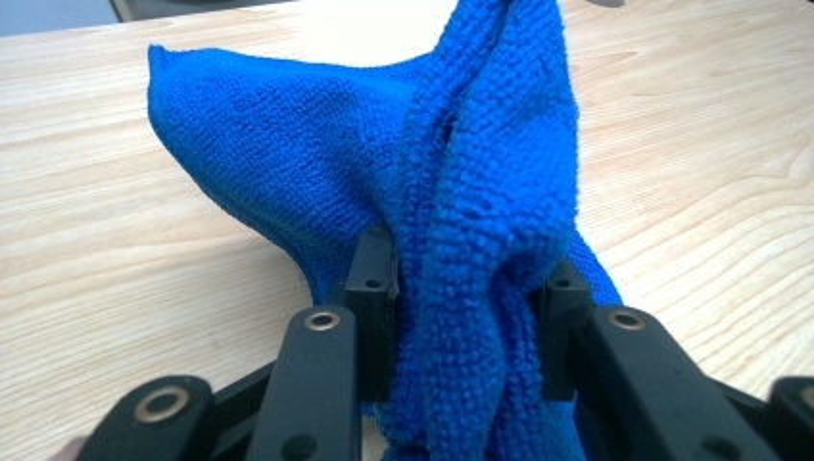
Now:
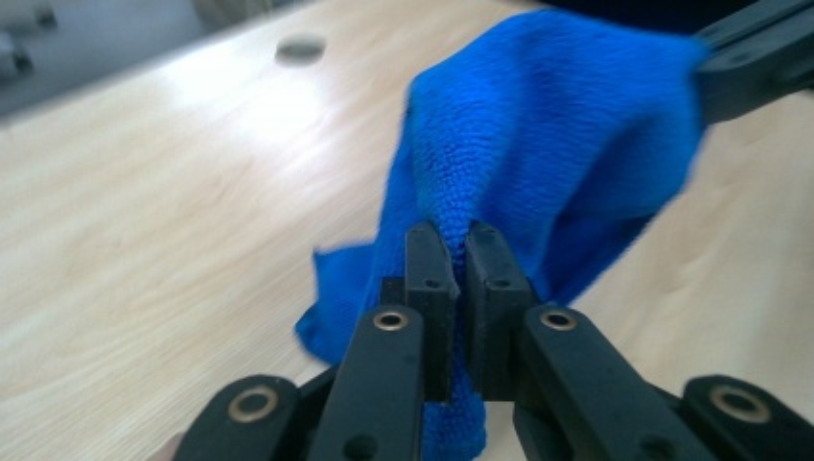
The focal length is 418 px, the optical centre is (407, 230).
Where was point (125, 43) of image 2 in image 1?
out of view
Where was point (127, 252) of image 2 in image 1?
hidden
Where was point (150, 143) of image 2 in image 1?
hidden
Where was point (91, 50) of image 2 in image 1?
out of view
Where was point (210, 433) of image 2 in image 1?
on the gripper
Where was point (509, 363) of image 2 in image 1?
on the gripper
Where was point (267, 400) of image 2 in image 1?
on the gripper
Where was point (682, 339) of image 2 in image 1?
out of view
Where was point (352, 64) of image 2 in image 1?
[653, 18]
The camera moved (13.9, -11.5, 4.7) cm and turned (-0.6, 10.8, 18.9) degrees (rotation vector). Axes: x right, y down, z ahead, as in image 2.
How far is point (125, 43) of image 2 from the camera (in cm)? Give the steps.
In image 1: out of view, so can't triangulate
Depth ~ 157.2 cm
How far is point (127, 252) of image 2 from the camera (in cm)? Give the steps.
In image 1: hidden, so can't triangulate
Depth ~ 25.5 cm
